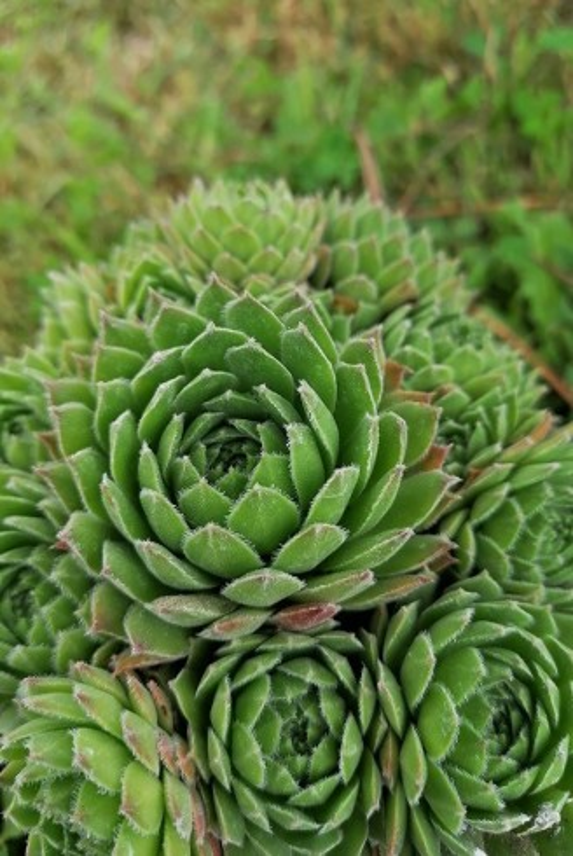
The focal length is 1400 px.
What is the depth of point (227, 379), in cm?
28.4
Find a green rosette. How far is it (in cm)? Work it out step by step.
Pixel: (243, 476)
Opposite edges: (48, 465), (449, 486)
Size in the image = sqrt((449 - 48)^2 + (486 - 465)^2) = 402 px
Physical size ≈ 8.0 cm
Depth = focal length * physical size / size in the image = 1400 * 8.0 / 402 = 27.9 cm
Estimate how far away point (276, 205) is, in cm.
34.2
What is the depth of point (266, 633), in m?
0.28
